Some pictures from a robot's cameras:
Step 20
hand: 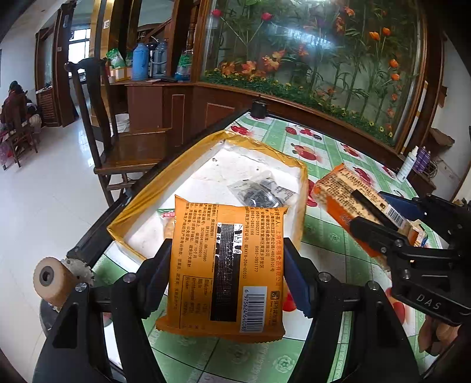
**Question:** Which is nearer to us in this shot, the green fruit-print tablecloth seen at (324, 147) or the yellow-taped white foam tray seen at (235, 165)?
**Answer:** The yellow-taped white foam tray

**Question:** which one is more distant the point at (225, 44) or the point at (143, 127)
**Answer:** The point at (143, 127)

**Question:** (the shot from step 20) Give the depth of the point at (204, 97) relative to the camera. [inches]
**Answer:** About 50.9 inches

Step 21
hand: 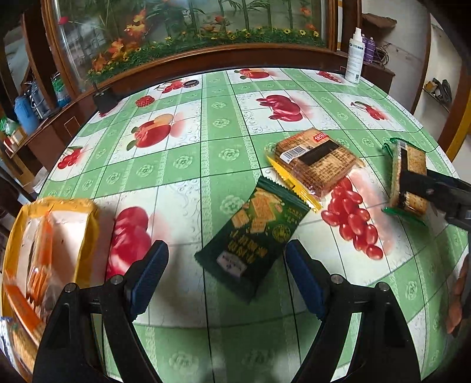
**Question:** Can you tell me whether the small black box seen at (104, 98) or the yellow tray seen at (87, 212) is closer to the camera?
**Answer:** The yellow tray

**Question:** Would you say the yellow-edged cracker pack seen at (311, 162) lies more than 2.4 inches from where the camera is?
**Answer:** Yes

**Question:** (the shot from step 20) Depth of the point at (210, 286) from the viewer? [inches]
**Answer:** About 3.5 inches

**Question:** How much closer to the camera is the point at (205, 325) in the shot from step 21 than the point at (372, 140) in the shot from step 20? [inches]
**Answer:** 36.6 inches

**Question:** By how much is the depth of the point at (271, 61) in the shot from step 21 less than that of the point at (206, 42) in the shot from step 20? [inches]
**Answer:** 6.4 inches

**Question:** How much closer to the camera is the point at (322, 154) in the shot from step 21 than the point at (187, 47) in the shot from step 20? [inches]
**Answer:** 37.4 inches

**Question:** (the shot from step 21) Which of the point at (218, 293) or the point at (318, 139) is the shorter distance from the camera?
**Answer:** The point at (218, 293)

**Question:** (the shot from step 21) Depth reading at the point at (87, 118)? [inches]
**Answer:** About 13.6 inches

